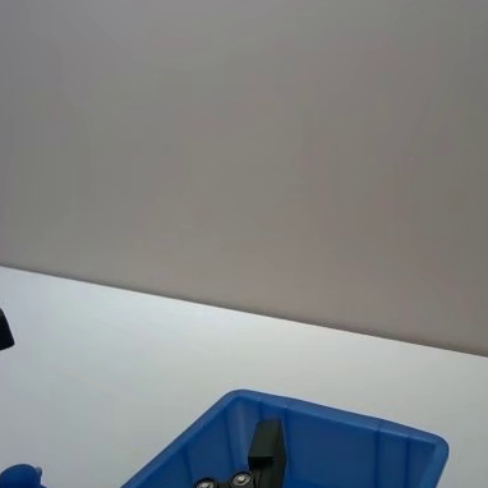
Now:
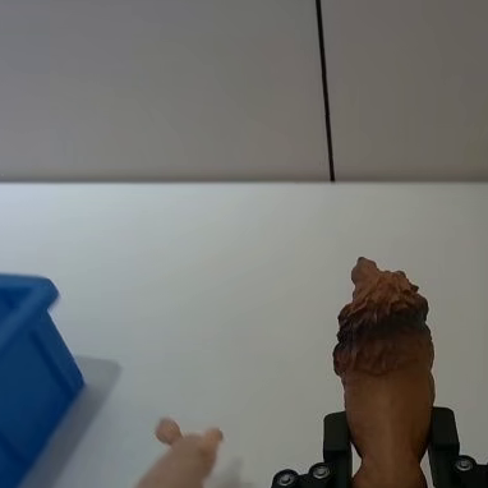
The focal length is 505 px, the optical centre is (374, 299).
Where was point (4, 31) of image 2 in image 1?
[364, 225]
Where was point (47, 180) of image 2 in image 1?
[344, 327]
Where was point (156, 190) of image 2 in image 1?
[437, 354]
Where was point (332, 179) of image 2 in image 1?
out of view
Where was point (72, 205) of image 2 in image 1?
[370, 354]
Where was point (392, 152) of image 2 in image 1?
out of view
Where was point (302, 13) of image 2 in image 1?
out of view
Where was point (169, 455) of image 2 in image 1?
out of view
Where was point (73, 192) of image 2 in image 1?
[368, 342]
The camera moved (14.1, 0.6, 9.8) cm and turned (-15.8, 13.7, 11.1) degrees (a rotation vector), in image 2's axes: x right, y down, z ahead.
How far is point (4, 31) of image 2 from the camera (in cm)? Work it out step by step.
Same point in image 1: (364, 225)
Lens distortion: small
Without the rotation = (364, 225) rotated by (15.8, -13.7, -11.1) degrees = (203, 83)
Disparity in x = 203 − 4 = 199 px
Pixels from centre = 203 − 374 = -171 px
Depth = (focal length × move right − pixels from centre × move ahead) ÷ disparity = (505 × 14.1 − (-171) × 9.8) ÷ 199 = (7120.5 − (-1675.8)) ÷ 199 = 8796.3 ÷ 199 = 44.2 cm
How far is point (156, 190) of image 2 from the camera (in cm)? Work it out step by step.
Same point in image 1: (437, 354)
Lens distortion: small
Without the rotation = (437, 354) rotated by (15.8, -13.7, -11.1) degrees = (311, 212)
Disparity in x = 311 − 156 = 155 px
Pixels from centre = 311 − 374 = -63 px
Depth = (focal length × move right − pixels from centre × move ahead) ÷ disparity = (505 × 14.1 − (-63) × 9.8) ÷ 155 = (7120.5 − (-617.4)) ÷ 155 = 7737.9 ÷ 155 = 49.9 cm
